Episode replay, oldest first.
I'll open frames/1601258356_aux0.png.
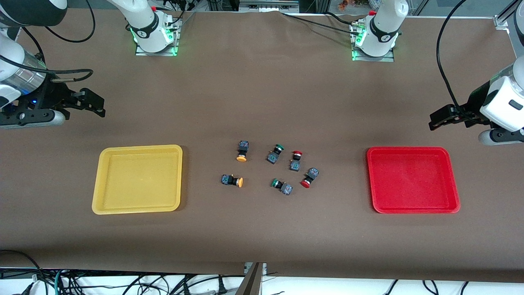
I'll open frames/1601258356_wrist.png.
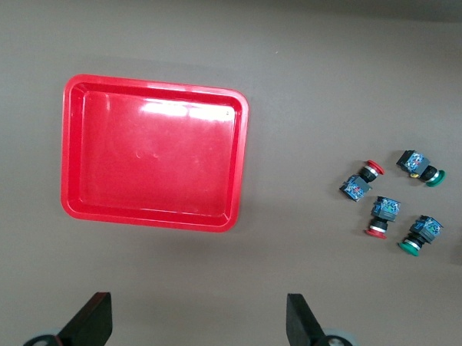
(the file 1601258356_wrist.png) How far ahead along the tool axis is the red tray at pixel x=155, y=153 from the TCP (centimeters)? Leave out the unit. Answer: 41.5
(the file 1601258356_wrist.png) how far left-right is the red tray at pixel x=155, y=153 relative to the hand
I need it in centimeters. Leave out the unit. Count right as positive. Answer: -11.2
